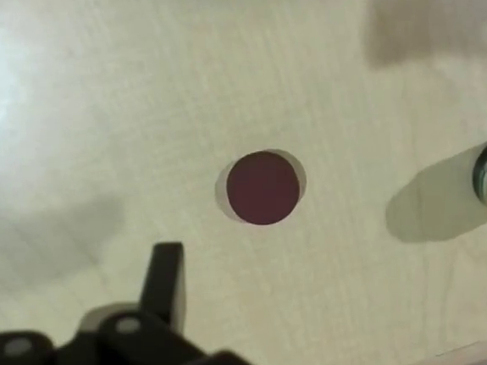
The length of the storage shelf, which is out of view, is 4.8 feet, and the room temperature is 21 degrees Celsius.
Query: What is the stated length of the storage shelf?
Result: 4.8 feet
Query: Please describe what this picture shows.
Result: The picture shows a dark maroon, round object near the centre of a pale surface, with part of a black gripper at the lower left and another object partly visible at the right edge.
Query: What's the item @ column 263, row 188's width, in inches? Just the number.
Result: 1.7
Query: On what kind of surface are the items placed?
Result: The items are on a pale, flat surface with a wood-grain appearance.
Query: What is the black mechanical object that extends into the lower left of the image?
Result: Part of a gripper
